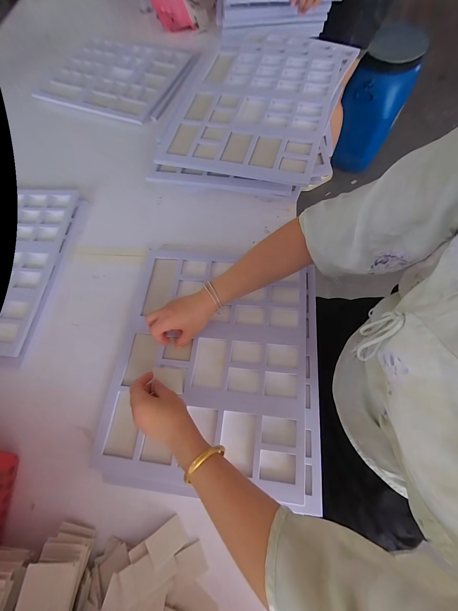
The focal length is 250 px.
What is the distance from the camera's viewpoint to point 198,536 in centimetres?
38.4

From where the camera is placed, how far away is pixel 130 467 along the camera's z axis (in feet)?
1.332

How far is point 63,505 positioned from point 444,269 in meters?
0.610

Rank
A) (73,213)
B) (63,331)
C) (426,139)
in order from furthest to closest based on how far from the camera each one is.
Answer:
(426,139)
(73,213)
(63,331)

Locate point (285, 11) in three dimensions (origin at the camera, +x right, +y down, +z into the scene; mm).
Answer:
(173, -909, 778)

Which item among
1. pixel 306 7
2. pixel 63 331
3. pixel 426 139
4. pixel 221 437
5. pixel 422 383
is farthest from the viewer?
pixel 426 139

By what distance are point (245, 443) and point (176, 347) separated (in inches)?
7.97

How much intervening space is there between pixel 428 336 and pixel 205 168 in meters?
0.520

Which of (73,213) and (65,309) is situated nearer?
(65,309)

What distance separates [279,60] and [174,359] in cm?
79.4

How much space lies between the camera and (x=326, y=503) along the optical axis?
0.407 metres

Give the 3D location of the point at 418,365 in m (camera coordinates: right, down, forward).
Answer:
(0.166, 0.053, 0.221)

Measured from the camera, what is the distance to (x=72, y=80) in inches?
33.02

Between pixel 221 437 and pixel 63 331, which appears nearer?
pixel 221 437

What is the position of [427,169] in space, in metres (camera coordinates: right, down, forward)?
(0.166, -0.114, 0.210)

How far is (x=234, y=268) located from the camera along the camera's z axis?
0.403m

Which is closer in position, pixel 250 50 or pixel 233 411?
pixel 233 411

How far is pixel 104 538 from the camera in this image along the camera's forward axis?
0.389m

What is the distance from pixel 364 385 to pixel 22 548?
22.43 inches

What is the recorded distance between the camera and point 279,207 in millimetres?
611

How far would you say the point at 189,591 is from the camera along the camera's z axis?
35.6 centimetres

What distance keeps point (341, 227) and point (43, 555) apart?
0.600 meters

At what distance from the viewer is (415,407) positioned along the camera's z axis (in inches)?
8.80
